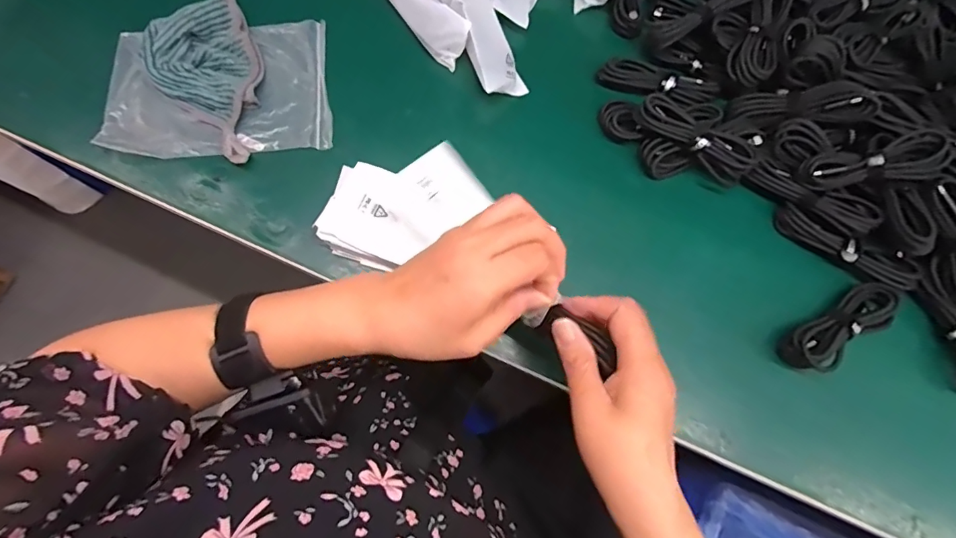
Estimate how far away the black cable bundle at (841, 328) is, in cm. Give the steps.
Endpoints: (787, 365), (896, 291)
Actual size ≈ 10.8 cm
Size in pixels = √((896 − 787)² + (365 − 291)²) = 132 px
Focal length ≈ 490 px
Depth = focal length × actual size ÷ size in pixels = 490 × 10.8 ÷ 132 = 40.1 cm
